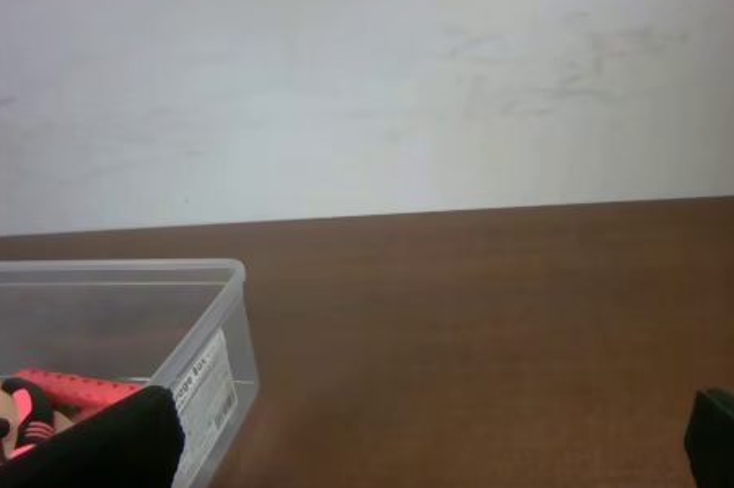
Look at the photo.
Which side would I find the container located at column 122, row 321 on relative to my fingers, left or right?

left

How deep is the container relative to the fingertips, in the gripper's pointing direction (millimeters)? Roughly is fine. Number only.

236

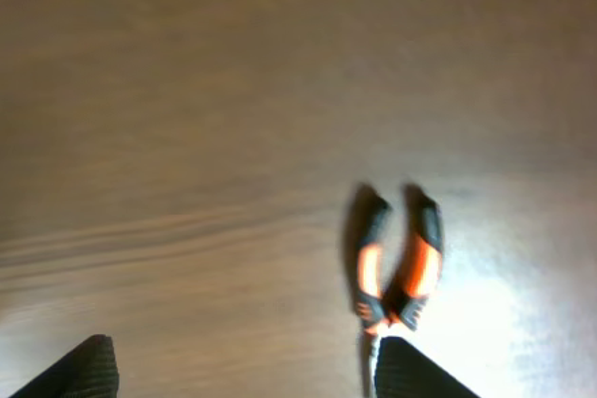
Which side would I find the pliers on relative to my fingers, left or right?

right

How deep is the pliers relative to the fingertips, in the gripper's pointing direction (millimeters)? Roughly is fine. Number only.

170

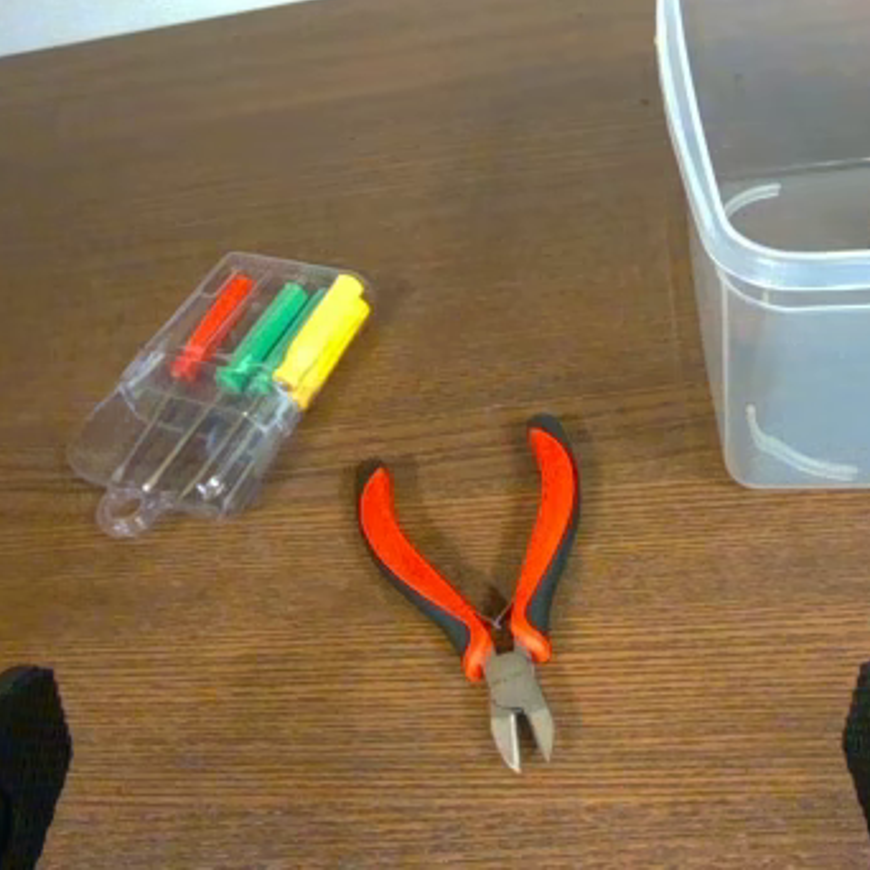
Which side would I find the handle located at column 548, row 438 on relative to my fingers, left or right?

right

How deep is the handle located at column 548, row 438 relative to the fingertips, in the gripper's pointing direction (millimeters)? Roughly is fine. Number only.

162

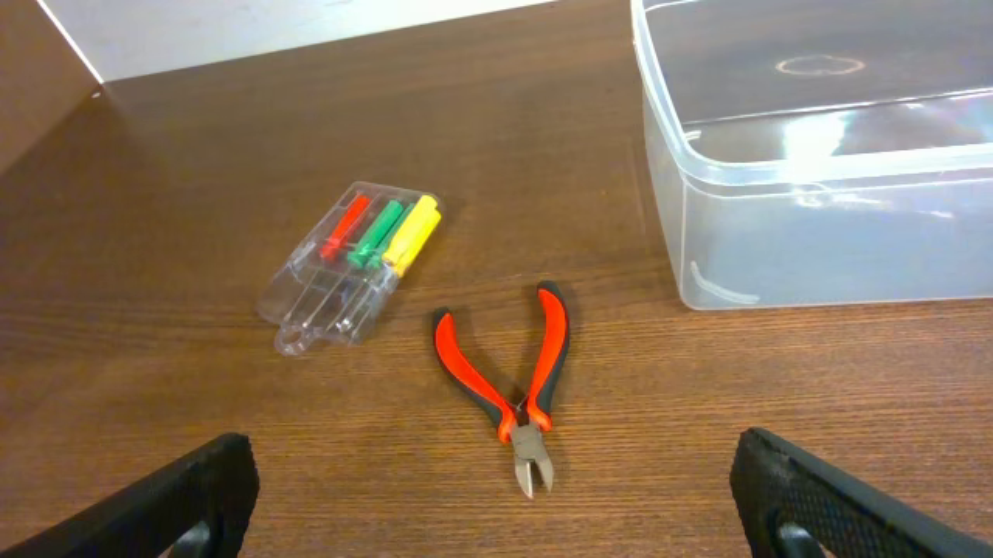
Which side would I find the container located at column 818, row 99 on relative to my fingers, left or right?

right

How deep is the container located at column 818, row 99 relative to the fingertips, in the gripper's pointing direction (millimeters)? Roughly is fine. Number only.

272

